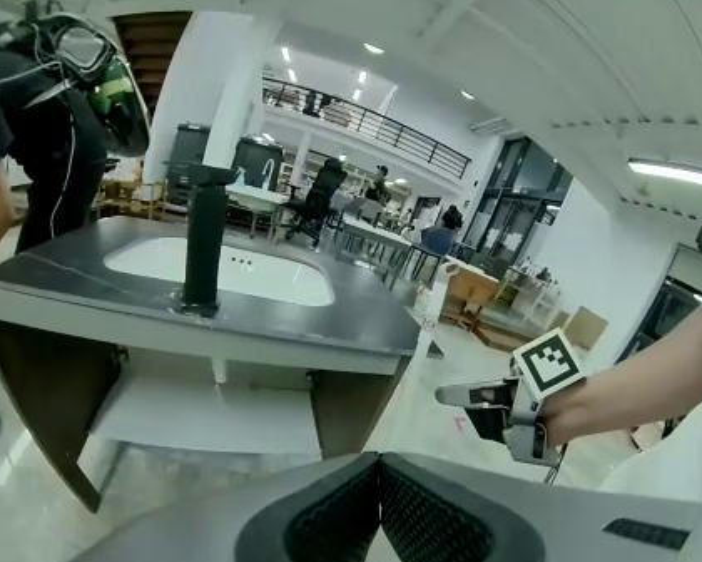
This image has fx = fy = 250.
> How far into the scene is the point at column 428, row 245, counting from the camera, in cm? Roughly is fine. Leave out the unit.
343
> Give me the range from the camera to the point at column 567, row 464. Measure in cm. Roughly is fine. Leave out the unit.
104
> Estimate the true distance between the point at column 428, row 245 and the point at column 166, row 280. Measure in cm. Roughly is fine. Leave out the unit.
340
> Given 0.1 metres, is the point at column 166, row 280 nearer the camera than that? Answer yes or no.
No.
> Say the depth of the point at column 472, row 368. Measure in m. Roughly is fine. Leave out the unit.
1.97
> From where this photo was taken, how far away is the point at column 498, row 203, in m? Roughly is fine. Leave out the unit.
5.34
